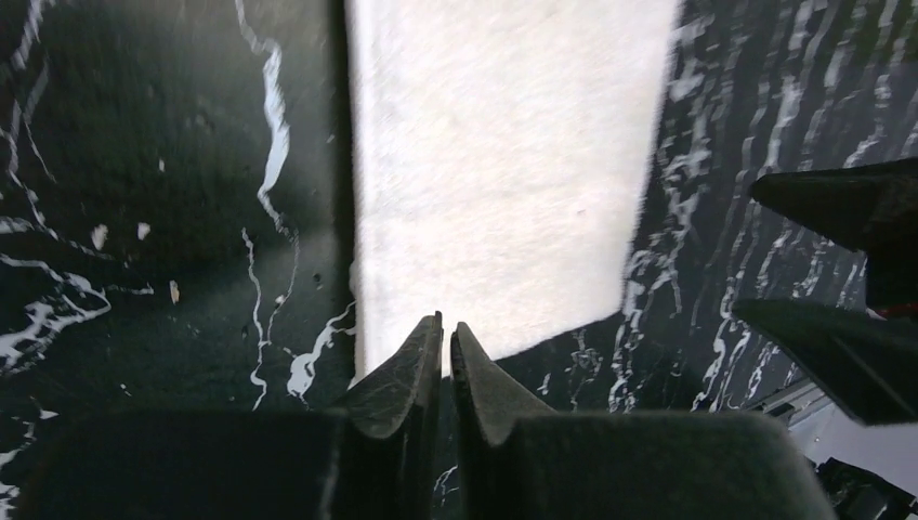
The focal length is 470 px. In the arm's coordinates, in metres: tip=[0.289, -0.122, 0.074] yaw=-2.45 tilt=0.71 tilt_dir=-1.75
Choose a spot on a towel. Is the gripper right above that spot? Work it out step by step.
Towel: at (508, 87)
Spot straight below the gripper: (381, 269)
Error right in the picture: about 0.059 m
Error up in the picture: about 0.065 m
Picture right, in the arm's axes = (cos(yaw), sin(yaw)) = (cos(-2.45), sin(-2.45)) = (-0.770, -0.638)
Picture up, in the arm's axes = (-sin(yaw), cos(yaw)) = (0.638, -0.770)
Move = error right * picture right + error up * picture up = 0.059 * (-0.770, -0.638) + 0.065 * (0.638, -0.770) = (-0.004, -0.088) m
Target = tip + move = (0.289, -0.122) + (-0.004, -0.088) = (0.285, -0.210) m
Length of the move = sqrt((-0.004)^2 + (-0.088)^2) = 0.088 m
Lined up (within 0.02 m)? 0.088 >= 0.02, so no
